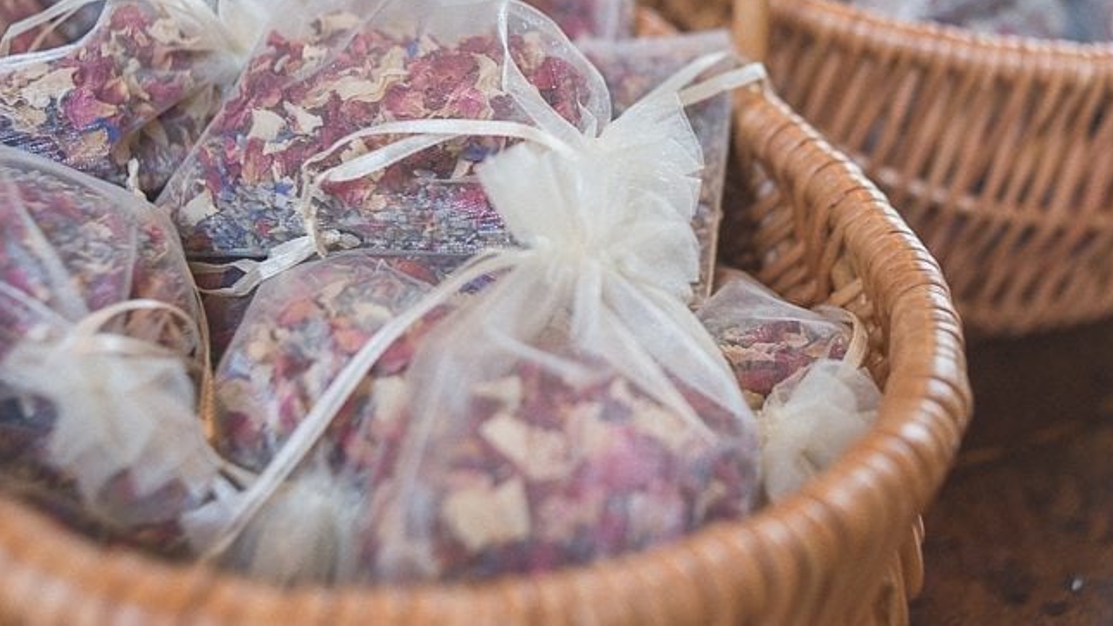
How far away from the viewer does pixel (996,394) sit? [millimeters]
Approximately 626 mm
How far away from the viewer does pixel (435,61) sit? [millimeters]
Approximately 508 mm
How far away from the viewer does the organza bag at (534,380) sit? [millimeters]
Approximately 452 mm
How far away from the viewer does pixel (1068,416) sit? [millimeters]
Approximately 618 mm
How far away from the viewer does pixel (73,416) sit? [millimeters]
Approximately 443 mm
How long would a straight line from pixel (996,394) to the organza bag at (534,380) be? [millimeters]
Approximately 218 mm
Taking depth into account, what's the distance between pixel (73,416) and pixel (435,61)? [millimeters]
Approximately 122 mm
